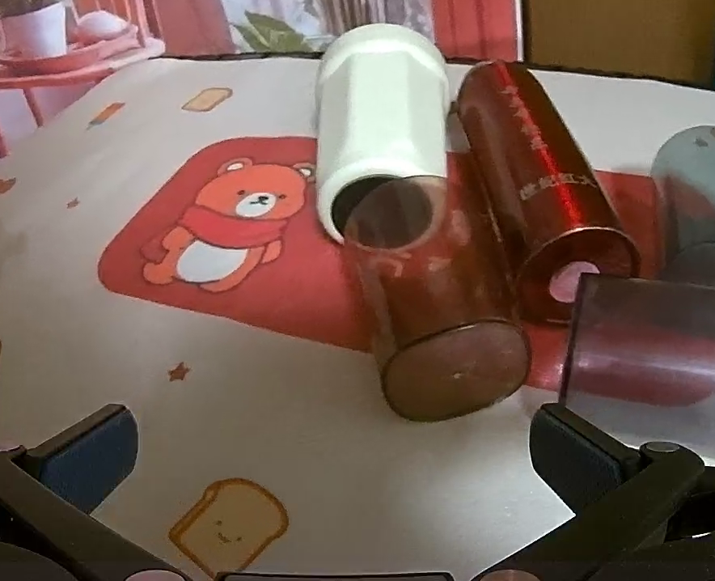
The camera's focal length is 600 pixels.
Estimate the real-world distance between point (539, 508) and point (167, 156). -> about 38.0 centimetres
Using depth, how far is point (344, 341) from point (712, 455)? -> about 18.1 centimetres
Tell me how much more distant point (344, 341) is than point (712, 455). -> about 8.2 centimetres
